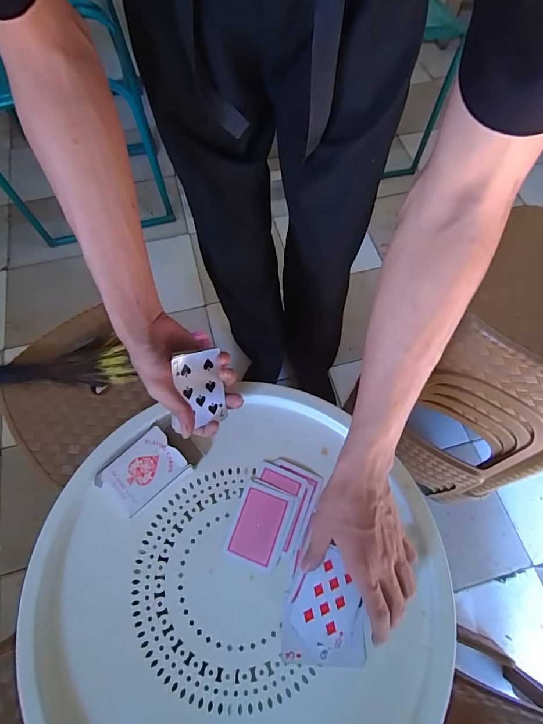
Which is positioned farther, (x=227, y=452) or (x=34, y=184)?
(x=34, y=184)

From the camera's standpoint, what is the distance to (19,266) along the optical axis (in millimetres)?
1187

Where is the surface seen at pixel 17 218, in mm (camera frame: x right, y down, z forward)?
(-853, -483, 1242)

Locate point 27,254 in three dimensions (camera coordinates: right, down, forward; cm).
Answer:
(-80.5, -35.5, 121.9)

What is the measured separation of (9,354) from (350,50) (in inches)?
43.24

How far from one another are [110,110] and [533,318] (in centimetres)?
52.7

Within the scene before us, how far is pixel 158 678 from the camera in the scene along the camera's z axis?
14.84 inches

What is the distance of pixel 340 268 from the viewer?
1.889 feet

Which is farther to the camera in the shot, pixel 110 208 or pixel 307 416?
pixel 307 416

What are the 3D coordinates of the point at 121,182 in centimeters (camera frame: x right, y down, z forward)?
(-14.3, -17.1, 35.2)

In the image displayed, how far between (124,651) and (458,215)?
0.51 m

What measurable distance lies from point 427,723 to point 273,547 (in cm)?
20.6

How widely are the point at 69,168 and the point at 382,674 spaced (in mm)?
566

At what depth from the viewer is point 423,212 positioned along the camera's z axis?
0.912 ft

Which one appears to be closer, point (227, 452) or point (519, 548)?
point (227, 452)

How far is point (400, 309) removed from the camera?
303 millimetres

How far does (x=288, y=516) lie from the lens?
1.432 ft

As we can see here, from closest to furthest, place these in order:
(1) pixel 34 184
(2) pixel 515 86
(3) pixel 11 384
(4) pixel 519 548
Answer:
(2) pixel 515 86
(3) pixel 11 384
(4) pixel 519 548
(1) pixel 34 184

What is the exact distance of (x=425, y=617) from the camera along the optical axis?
1.292ft

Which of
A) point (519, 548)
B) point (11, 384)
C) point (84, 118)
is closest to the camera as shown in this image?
point (84, 118)

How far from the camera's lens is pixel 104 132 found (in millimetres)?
332

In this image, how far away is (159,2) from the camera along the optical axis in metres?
0.36

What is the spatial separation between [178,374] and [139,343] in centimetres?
5.1
